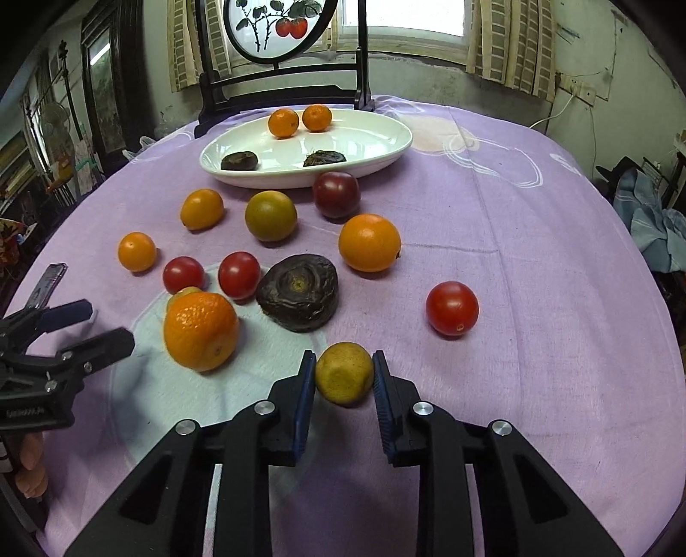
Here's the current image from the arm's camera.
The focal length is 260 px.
What depth does the camera see point (x=444, y=163) at? Round it. 27 cm.
Give the range difference of point (x=162, y=134) relative to point (x=512, y=412). Round it. 94 cm.
From the camera, how far is point (x=227, y=115)? Round it. 48 cm.
Distance from point (x=500, y=320) to point (x=512, y=412)? Round it. 6 cm.
I want to know how far point (x=484, y=93) is from the camera. Round it. 70 cm.
Give me the range from the camera to point (x=288, y=142). Round it. 32 cm.
Say the depth of point (x=500, y=320). Round it. 14 cm.
